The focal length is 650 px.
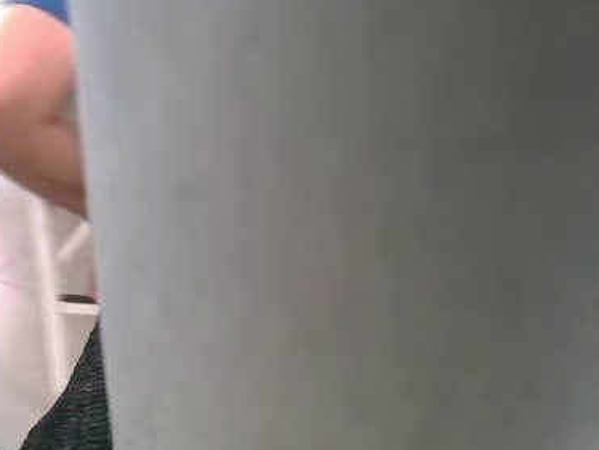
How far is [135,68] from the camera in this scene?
51mm

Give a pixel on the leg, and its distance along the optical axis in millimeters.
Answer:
(409,255), 50 millimeters

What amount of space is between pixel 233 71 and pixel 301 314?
0.063 ft

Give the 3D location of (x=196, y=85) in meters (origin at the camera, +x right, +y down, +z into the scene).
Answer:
(-0.008, -0.010, 0.049)

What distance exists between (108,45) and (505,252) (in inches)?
1.34

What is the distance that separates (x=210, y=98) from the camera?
0.049 meters

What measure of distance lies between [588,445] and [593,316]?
12mm

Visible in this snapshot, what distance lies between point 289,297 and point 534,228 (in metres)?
0.018

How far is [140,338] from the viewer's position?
0.193 feet

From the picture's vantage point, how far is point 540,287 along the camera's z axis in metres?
0.050

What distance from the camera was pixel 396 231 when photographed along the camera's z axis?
0.049 meters

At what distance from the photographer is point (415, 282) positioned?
0.050 metres

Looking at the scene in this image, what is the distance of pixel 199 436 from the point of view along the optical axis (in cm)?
5.8

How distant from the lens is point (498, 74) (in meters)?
0.046

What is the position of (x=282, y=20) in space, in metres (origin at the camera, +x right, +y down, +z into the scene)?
(-0.001, -0.014, 0.046)
